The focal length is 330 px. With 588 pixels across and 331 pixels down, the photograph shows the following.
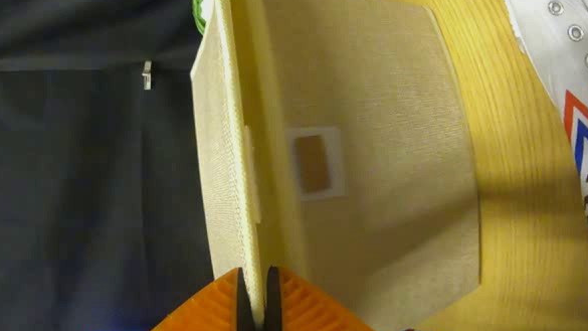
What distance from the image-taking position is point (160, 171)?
1007 millimetres

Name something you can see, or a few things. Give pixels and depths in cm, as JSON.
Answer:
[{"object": "yellow wooden table", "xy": [514, 203], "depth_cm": 21.6}]

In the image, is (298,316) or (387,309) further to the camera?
(387,309)

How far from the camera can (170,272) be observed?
0.983 meters

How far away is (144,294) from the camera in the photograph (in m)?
0.943

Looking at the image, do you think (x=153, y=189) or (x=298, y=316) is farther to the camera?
(x=153, y=189)

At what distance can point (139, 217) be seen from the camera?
0.970 meters

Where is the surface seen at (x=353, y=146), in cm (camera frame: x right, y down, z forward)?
(3.3, -1.2, 18.3)

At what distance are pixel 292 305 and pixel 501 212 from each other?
204 mm

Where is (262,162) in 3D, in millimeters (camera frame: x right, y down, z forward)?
(-15, -2, 162)

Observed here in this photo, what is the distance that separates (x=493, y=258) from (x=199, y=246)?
3.107 ft

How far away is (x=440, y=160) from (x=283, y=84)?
12.9cm

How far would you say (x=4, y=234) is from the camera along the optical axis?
78.4 cm

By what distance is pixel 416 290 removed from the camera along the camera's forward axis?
202 mm

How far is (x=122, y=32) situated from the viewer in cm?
86.1

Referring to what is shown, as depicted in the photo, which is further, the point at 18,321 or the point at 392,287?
the point at 18,321

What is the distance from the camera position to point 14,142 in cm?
82.8

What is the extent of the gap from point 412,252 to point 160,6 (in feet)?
3.148
